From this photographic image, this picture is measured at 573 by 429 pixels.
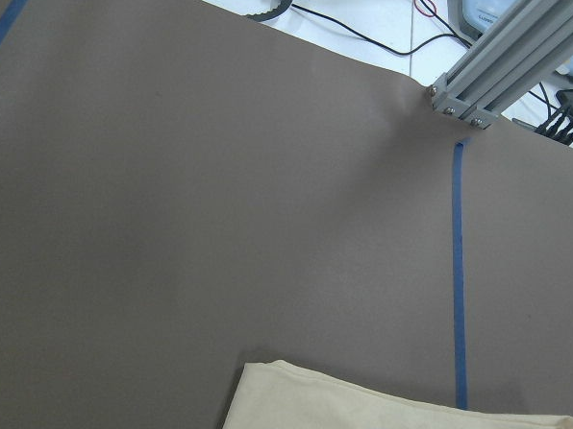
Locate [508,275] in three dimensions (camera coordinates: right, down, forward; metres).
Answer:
(0.197, 0.055, 0.394)

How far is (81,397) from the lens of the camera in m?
0.256

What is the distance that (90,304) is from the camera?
0.278 metres

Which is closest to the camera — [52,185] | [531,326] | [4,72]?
[52,185]

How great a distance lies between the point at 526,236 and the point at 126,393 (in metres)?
0.368

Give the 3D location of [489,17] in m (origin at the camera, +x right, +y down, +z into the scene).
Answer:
(0.316, -0.306, 0.689)

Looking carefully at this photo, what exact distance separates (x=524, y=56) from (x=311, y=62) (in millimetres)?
182

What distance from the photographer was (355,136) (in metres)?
0.403

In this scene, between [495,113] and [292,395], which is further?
[495,113]

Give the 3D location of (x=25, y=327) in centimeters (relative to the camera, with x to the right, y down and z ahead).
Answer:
(-15.2, 6.6, 26.2)

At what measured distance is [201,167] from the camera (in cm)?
34.1

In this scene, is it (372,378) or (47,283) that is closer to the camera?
(47,283)

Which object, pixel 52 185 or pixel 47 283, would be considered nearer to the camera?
pixel 47 283

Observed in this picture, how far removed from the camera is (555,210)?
450mm

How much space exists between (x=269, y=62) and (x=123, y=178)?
0.571 ft

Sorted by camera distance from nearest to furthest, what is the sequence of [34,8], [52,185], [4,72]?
1. [52,185]
2. [4,72]
3. [34,8]

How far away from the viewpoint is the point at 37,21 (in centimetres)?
34.6

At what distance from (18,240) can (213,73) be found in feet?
0.653

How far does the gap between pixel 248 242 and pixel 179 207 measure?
5.6 centimetres

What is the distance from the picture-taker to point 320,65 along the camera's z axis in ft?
1.395

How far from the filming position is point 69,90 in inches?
13.05

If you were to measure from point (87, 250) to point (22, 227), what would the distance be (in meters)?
0.041

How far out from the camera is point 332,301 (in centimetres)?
33.0
